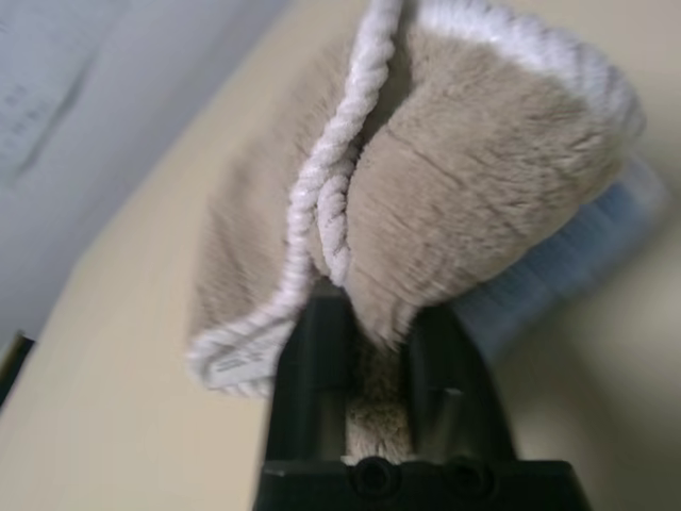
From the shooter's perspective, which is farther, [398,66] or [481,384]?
[398,66]

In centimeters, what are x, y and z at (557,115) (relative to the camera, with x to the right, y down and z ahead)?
(4.8, -3.0, 9.1)

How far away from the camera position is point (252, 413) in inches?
11.75

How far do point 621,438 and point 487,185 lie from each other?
0.103 m

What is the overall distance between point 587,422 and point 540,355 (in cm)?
2.8

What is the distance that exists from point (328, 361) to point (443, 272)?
3.5 centimetres

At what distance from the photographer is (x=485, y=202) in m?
0.094

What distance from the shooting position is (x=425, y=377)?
0.269 ft

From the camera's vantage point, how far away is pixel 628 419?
13.5 centimetres

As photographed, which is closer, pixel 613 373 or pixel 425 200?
pixel 425 200

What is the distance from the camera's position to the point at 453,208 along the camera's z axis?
9.6cm

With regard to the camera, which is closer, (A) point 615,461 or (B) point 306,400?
(B) point 306,400

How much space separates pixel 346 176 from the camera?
4.93 inches

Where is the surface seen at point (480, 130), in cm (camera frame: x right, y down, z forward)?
(3.3, -2.9, 9.6)

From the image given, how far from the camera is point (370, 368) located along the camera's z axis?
0.339ft

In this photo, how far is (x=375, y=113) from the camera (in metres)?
0.123

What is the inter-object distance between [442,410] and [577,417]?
0.097 m

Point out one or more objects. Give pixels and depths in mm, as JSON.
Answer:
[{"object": "towel", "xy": [479, 160], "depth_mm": 95}]
